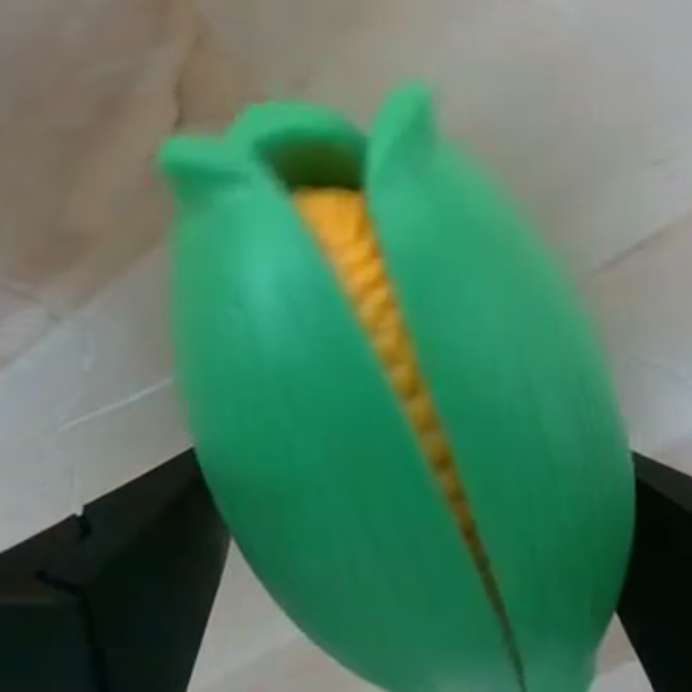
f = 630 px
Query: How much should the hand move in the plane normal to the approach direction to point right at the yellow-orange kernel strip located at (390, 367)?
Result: Left 0.005 m, then up 0.029 m
